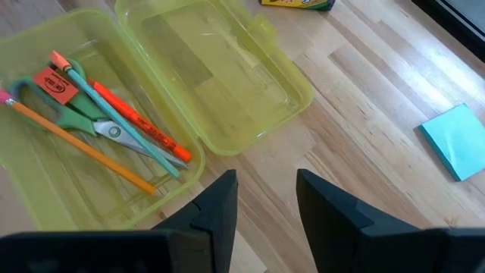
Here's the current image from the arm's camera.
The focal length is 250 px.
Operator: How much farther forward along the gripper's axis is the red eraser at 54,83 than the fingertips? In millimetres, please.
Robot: 151 mm
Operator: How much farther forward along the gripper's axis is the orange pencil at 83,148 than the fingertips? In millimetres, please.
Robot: 121 mm
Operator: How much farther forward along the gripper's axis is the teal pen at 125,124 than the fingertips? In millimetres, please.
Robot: 135 mm
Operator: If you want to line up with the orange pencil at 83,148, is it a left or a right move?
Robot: Left
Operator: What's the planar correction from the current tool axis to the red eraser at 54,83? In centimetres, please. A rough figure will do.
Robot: 20 cm to the left, then 2 cm up
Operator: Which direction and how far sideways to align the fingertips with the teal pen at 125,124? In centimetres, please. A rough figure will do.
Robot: 13 cm to the left
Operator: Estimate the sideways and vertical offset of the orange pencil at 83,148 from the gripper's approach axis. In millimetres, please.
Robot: 169 mm to the left, then 37 mm down
